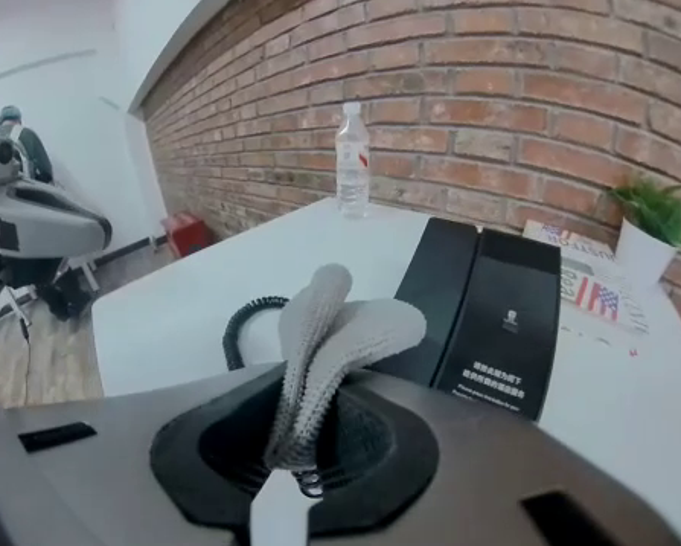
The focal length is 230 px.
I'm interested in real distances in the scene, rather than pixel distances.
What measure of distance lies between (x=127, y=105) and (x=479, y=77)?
8.305 ft

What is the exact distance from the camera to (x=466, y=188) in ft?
1.417

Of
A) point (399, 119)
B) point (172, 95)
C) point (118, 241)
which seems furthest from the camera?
point (118, 241)

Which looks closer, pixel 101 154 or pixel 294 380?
pixel 294 380

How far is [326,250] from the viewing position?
0.374 metres

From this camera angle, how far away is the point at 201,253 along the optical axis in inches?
14.18

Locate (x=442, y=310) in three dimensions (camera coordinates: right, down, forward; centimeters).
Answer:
(7.3, 2.7, 16.2)

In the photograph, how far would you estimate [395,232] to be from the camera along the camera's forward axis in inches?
16.96

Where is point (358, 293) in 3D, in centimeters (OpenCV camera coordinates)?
(2.3, 2.5, 28.6)

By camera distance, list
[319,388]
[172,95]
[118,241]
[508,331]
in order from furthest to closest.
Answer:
1. [118,241]
2. [172,95]
3. [508,331]
4. [319,388]

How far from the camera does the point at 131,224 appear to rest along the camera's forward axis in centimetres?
178.2

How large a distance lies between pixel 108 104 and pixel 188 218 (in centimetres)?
171.8

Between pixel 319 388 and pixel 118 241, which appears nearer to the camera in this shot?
pixel 319 388

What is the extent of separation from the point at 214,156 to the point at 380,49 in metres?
0.907

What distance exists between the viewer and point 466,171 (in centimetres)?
41.6

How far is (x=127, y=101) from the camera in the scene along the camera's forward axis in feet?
3.693

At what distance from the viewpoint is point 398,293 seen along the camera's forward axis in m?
0.179

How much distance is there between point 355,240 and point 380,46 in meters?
0.428

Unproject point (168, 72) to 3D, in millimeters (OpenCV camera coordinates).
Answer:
(-998, -1206, 834)

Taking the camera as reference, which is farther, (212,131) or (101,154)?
(101,154)

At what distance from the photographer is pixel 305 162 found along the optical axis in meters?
0.638

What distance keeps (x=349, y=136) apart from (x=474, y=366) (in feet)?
1.326

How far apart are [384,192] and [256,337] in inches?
18.09
